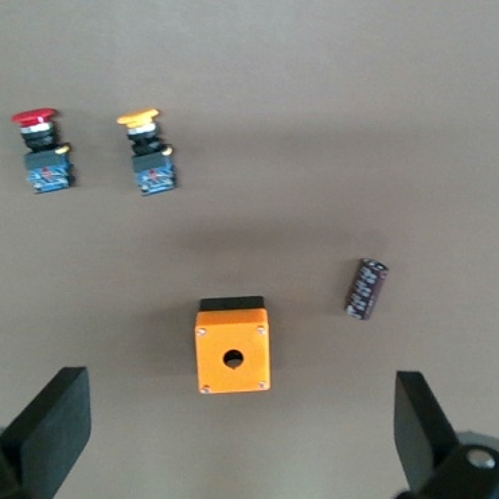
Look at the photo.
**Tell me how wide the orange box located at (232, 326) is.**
7.1 cm

